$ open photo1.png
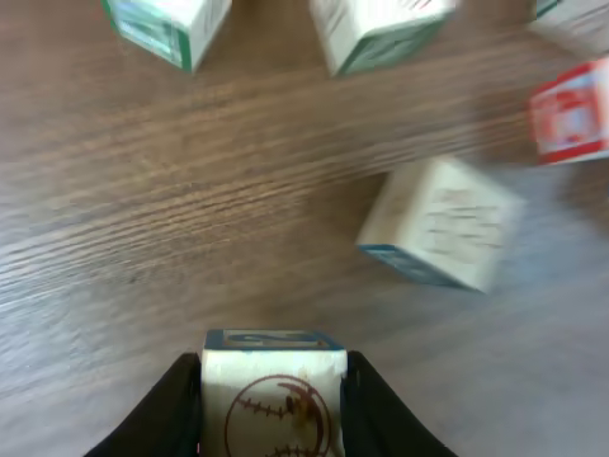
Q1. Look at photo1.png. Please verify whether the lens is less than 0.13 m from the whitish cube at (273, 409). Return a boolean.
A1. True

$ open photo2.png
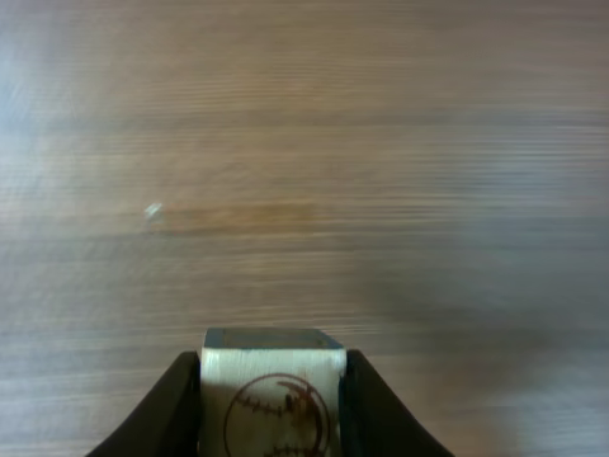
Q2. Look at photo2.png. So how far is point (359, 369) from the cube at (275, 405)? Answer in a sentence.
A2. distance from point (359, 369) to the cube at (275, 405) is roughly 0.018 m

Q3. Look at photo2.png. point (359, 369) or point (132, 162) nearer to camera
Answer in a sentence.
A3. Of point (359, 369) and point (132, 162), the lower depth value goes to point (359, 369).

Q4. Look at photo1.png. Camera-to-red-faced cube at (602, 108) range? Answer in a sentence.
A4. The estimated depth of the red-faced cube at (602, 108) from the camera is 0.136 m.

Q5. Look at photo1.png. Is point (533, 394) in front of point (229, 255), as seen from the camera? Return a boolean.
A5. False

